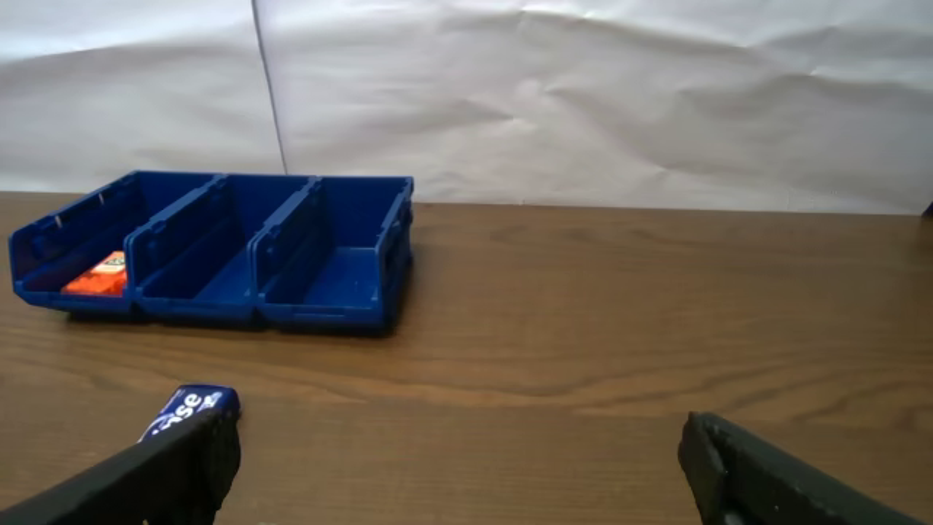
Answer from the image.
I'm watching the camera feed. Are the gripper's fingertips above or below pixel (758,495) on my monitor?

Above

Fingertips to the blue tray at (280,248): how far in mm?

About 309 millimeters

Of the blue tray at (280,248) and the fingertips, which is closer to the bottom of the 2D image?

The fingertips

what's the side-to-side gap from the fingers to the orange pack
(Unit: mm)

Left by 313 millimeters

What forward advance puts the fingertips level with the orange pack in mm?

About 228 millimeters

